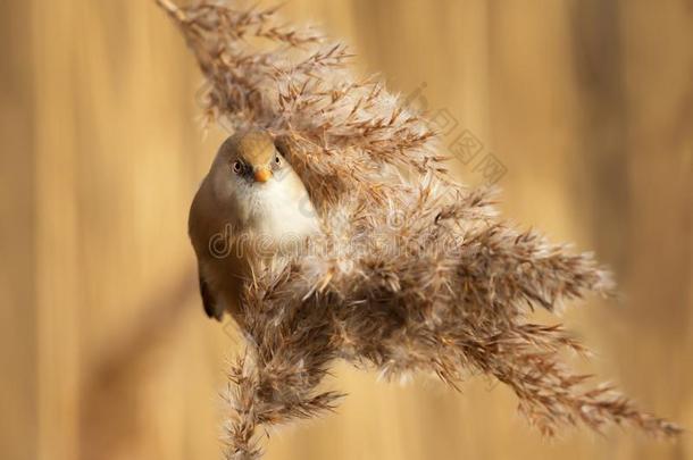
(1) Find the depth of the spot at <118, 386>. Report lengths in centimeters. Digits only.
Solution: 71.8
(2) how far away is the bird at pixel <247, 218> from the camera in this shot
Report lengths in centimeters. Digits only.
Solution: 55.7
(3) is the spot at <7, 230> more distant from the lens than the spot at <382, 182>
Solution: Yes
(4) What distance separates the spot at <407, 131> from the camera in centimeters? Digits only.
Solution: 46.8
(5) Between the bird at pixel <247, 218> and the spot at <407, 131>, how far is it in centimeters? Digits only.
Solution: 10.9
